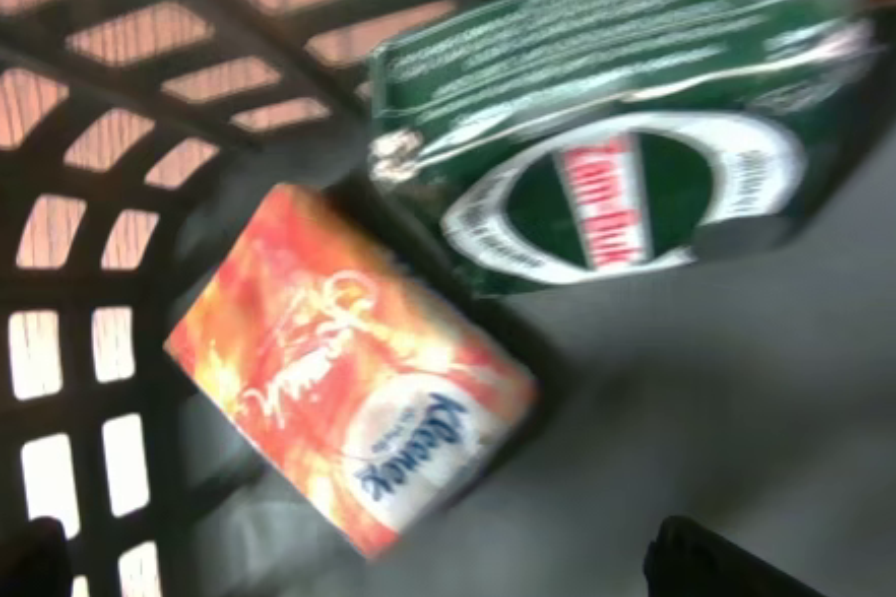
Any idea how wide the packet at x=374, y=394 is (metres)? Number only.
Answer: 0.072
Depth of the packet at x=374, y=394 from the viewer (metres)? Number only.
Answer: 0.142
